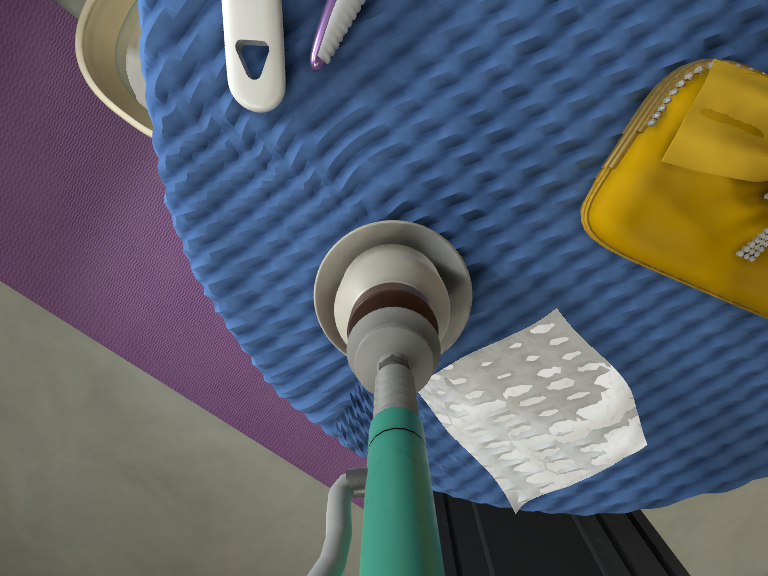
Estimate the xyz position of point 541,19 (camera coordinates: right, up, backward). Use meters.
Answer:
(0.098, 0.168, -0.246)

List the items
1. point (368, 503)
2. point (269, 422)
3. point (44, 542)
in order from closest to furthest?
point (368, 503) < point (269, 422) < point (44, 542)

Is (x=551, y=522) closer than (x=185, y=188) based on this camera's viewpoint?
No

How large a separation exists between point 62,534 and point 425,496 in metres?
1.571

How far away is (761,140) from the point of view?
222mm

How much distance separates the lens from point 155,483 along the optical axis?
109.9 centimetres

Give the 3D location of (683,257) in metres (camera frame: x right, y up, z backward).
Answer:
(0.186, 0.019, -0.244)

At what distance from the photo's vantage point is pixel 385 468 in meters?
0.102

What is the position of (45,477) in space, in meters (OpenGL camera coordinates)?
(-0.942, -0.528, -1.096)

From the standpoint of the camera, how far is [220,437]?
105.7 centimetres

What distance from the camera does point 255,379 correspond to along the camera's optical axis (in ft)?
3.286

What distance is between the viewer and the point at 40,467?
1.087m

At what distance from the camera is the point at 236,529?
114.3cm

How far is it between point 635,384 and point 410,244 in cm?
21.8

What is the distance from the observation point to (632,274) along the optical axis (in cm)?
29.1

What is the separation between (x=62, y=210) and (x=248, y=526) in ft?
3.151

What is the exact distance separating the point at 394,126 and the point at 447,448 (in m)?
0.258

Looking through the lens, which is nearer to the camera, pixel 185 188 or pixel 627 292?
pixel 185 188

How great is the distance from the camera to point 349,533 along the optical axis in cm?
9.3

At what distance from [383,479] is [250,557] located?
53.97 inches

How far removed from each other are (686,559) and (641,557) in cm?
103.5

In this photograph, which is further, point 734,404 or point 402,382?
point 734,404

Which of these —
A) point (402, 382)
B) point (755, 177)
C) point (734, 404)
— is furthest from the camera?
point (734, 404)
